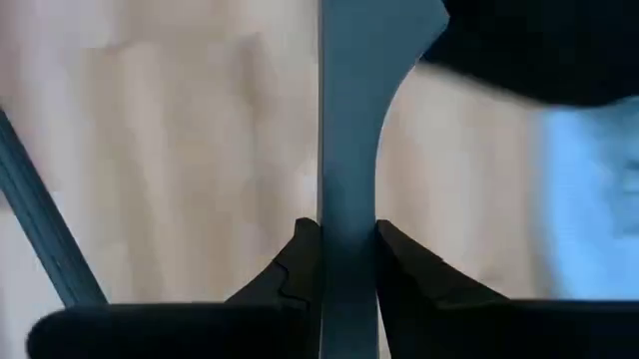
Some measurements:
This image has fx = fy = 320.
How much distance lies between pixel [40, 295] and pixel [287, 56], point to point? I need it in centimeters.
approximately 25.2 centimeters
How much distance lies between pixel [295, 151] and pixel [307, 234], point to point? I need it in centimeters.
approximately 17.0 centimeters
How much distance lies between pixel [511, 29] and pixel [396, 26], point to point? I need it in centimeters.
approximately 21.7 centimeters
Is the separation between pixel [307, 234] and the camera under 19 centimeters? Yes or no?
yes
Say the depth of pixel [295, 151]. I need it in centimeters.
approximately 25.4 centimeters
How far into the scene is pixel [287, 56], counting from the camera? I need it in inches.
approximately 10.1 inches
